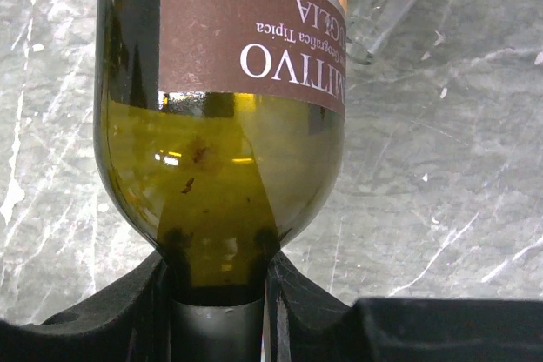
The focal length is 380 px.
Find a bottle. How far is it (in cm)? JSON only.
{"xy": [220, 83], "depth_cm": 8.1}
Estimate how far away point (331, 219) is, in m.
0.31
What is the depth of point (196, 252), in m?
0.10
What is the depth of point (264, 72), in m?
0.08
